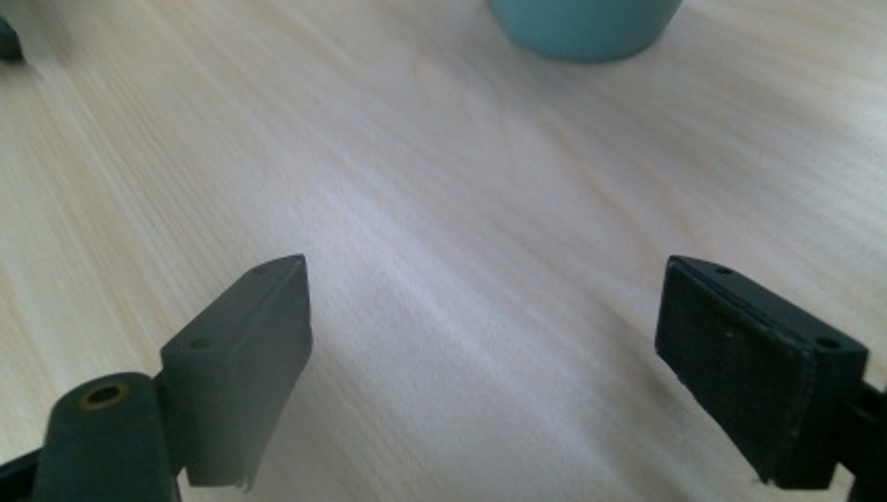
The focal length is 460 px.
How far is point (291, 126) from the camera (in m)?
0.15
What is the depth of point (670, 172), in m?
0.14
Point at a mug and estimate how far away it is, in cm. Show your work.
Pixel: (580, 30)
Edges: (505, 30), (662, 30)
Size in the image = 662 - 505 = 157 px
Actual size ≈ 5.4 cm
Depth = focal length · actual size / size in the image = 460 · 5.4 / 157 = 15.8 cm
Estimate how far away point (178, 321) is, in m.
0.12
